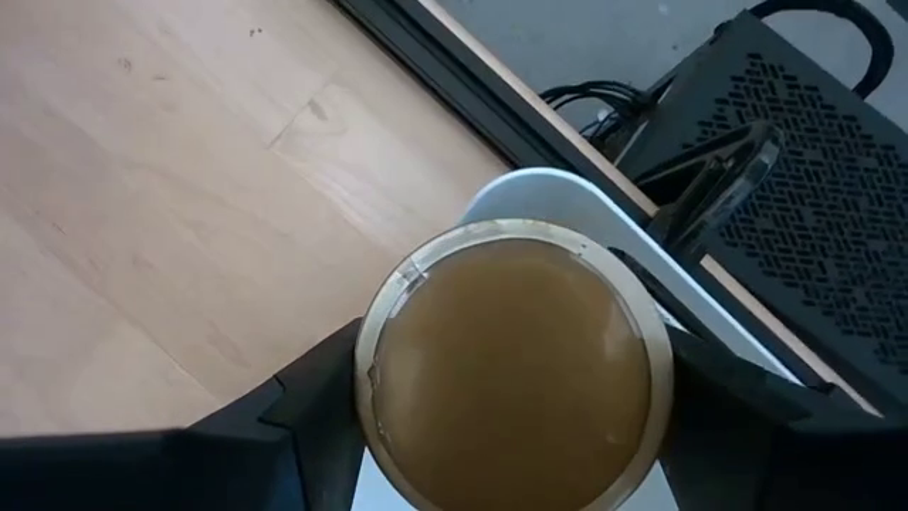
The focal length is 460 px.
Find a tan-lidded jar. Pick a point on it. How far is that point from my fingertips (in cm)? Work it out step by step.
Where the fingertips would meet: pixel (501, 336), depth ~ 10.9 cm
Tan-lidded jar: pixel (515, 349), depth ~ 8.1 cm
Forward = object depth - fingertip depth = 8.1 - 10.9 = -2.8 cm
Right of the fingertips ~ 0.0 cm
Down from the fingertips ~ -0.2 cm
Straight-line distance = sqrt(forward**2 + right**2 + down**2) = sqrt((-2.8)**2 + 0.0**2 + (-0.2)**2) = 2.8 cm
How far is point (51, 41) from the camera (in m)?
0.191
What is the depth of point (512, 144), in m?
0.187
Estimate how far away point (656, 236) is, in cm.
17.5
